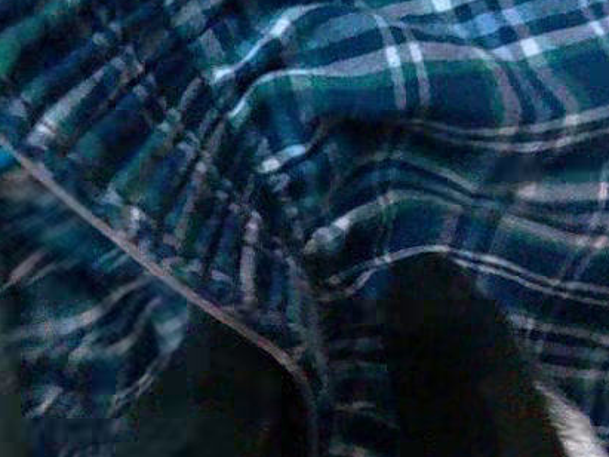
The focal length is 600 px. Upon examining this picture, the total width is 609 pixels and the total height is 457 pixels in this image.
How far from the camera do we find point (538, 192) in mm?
103

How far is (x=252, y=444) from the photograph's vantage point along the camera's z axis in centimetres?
6.0

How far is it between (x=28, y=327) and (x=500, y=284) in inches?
3.07

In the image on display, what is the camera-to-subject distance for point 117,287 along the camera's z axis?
0.093 meters

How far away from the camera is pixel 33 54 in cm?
6.8

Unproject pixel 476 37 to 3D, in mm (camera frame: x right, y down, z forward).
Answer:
(27, -30, 97)

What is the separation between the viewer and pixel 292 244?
9.1cm

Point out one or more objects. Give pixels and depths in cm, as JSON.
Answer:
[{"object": "cloth", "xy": [400, 120], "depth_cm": 9.0}]

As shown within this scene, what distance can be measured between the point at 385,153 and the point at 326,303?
0.025 m

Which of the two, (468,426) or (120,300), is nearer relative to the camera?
(468,426)

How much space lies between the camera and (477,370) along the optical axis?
6.7 cm

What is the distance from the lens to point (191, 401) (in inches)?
2.36

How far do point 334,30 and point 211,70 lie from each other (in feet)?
0.064

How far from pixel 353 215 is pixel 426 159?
0.57 inches

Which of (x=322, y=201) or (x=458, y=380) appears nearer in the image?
(x=458, y=380)

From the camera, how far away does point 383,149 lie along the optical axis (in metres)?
0.094

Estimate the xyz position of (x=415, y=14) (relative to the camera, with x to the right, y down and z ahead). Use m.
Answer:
(0.017, -0.033, 0.095)
